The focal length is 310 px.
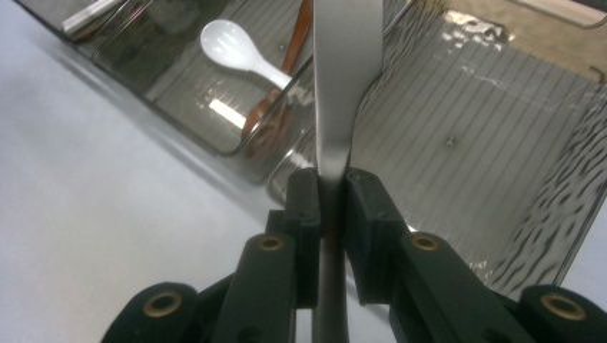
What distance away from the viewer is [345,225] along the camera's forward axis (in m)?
0.090

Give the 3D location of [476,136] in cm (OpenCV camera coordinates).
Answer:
(14.4, -2.9, 25.8)

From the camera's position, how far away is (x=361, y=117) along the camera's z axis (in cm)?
27.4

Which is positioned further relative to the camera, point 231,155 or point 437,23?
point 437,23

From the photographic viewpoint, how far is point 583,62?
263 mm

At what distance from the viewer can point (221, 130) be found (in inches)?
11.40

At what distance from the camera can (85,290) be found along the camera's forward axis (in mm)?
259

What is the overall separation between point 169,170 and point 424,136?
0.749ft

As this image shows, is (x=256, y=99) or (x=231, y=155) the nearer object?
(x=231, y=155)

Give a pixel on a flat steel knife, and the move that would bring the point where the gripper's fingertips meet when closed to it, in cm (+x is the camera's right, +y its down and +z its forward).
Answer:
(341, 86), offset (0.1, -2.9, -3.0)

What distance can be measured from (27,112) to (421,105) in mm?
402

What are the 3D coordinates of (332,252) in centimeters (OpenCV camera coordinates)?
(0.9, 2.4, 9.1)

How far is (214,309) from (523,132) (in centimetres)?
28.3

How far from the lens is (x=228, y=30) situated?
30.0cm

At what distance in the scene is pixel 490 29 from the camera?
11.24 inches

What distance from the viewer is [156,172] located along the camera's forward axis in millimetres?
287

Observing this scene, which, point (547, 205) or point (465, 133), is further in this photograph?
point (465, 133)

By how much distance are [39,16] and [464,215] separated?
1.267 feet
